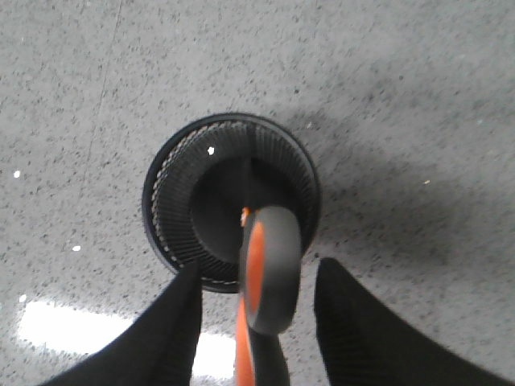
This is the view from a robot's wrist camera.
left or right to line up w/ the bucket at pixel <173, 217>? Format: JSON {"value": "left"}
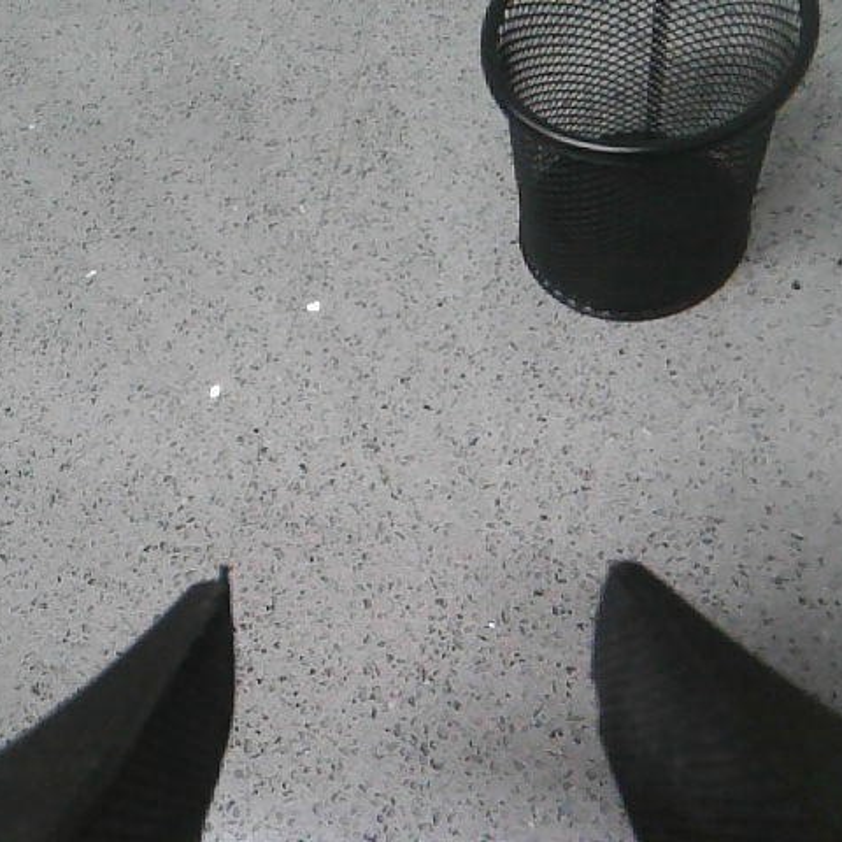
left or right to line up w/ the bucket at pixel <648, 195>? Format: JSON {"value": "right"}
